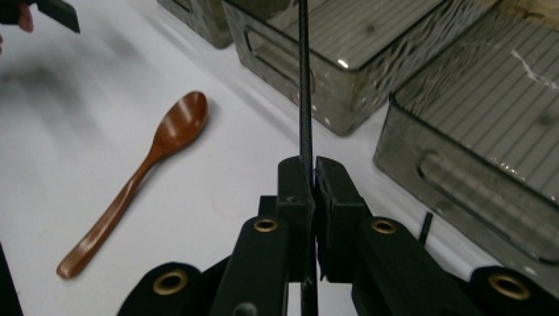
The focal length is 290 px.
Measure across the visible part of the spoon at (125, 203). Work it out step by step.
Actual size: about 17.8 cm
Edges: (73, 276), (204, 94)
Size in pixels = sqrt((204 - 73)^2 + (276 - 94)^2) = 224 px
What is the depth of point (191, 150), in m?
0.261
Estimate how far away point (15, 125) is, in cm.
30.8
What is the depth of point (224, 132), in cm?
26.6
